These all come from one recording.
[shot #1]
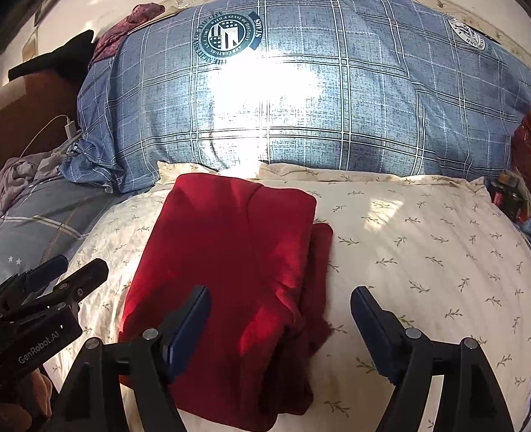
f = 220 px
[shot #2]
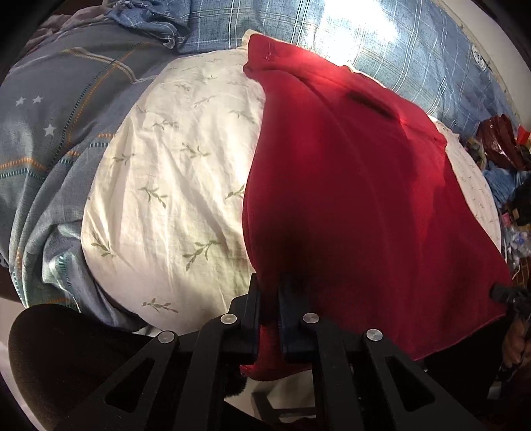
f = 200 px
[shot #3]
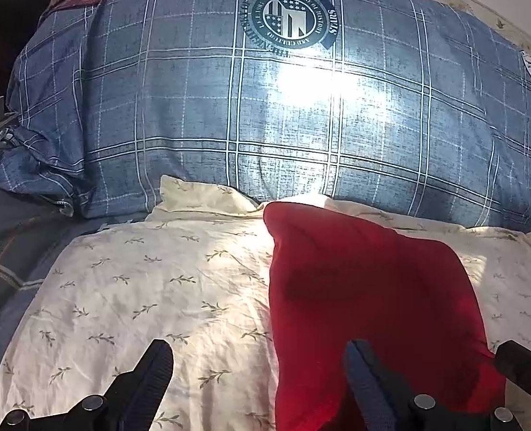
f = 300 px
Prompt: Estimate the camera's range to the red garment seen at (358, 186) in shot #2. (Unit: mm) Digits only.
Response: 153

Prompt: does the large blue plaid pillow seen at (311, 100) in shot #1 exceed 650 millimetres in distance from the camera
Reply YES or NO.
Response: NO

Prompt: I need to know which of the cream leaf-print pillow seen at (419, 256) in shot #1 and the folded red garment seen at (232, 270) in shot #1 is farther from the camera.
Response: cream leaf-print pillow

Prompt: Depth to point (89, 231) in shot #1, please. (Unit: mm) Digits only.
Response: 401

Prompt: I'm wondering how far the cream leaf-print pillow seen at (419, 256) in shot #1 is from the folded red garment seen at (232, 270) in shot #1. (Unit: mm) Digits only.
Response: 223

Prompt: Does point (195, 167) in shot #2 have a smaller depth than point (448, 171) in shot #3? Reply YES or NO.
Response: YES

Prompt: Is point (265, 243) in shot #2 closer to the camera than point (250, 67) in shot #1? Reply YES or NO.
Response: YES

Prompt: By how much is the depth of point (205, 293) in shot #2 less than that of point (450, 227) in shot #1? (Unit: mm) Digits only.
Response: 130

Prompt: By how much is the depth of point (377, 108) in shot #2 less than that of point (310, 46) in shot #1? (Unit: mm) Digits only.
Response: 93

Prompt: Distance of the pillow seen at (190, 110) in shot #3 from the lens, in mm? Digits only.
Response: 420

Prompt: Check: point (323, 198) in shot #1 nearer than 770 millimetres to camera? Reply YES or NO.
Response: YES

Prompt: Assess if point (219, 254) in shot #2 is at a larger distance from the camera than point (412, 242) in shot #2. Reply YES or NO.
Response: NO

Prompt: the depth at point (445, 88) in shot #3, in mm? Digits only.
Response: 410

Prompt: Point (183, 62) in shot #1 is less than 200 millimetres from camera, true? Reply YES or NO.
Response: NO

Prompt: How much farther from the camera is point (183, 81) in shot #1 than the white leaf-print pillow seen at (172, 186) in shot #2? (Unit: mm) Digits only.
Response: 254

